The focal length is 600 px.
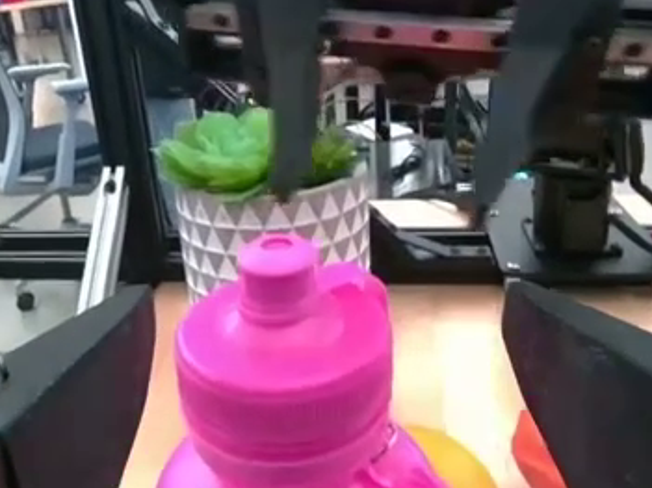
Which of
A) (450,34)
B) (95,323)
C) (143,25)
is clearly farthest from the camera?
(143,25)

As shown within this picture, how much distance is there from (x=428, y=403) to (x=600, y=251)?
20.9 cm

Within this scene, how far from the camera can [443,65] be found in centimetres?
22.5

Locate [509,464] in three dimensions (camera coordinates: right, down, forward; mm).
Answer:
(94, 114, 328)

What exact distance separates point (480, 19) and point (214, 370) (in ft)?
0.53

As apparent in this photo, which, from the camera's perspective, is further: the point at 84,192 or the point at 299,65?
the point at 84,192

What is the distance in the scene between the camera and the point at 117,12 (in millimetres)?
433

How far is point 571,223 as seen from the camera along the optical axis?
0.48 metres

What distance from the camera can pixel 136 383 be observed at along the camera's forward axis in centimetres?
9.4

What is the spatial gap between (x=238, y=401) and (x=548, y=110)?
0.450ft

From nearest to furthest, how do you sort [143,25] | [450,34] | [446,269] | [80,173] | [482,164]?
[482,164] → [450,34] → [143,25] → [446,269] → [80,173]

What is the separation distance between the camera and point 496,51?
0.21 m

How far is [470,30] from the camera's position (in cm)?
21.2

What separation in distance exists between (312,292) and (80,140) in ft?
7.27

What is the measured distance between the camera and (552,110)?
19.5cm

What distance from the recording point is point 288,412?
0.368ft

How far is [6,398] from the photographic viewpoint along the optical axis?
0.209 ft

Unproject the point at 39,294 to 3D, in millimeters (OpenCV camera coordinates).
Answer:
(-1096, 192, 2240)

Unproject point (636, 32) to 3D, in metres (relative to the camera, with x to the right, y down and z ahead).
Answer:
(0.100, -0.069, 0.198)

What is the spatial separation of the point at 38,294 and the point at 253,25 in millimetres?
2321

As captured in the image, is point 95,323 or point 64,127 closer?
point 95,323

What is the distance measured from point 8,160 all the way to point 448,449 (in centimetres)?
205.5

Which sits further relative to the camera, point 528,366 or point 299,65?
point 299,65
